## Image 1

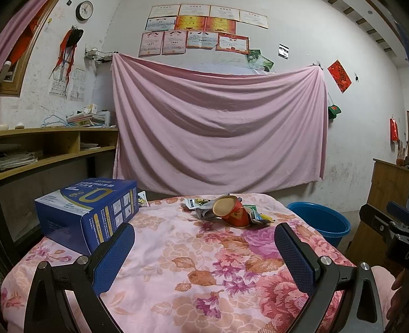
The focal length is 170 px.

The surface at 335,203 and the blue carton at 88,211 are 210.1 centimetres apart.
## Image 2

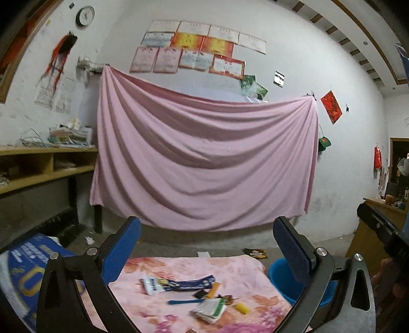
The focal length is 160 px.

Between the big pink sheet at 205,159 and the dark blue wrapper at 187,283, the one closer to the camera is the dark blue wrapper.
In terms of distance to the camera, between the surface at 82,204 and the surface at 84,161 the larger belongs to the surface at 82,204.
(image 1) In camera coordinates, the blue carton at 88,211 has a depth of 18.0 centimetres.
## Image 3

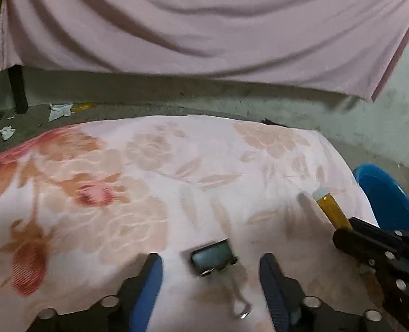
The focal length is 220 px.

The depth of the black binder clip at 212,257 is 11.8 centimetres.
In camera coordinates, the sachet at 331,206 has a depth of 15.0 centimetres.
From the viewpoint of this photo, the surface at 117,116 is 93.4 centimetres away.
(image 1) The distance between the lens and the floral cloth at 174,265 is 19.7 centimetres.
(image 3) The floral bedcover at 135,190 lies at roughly 13.8 centimetres from the camera.
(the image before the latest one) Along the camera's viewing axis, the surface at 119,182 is 95.0 centimetres out.
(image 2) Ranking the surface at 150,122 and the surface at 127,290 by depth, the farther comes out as the surface at 150,122.
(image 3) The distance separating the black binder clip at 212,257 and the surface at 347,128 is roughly 151.0 centimetres.
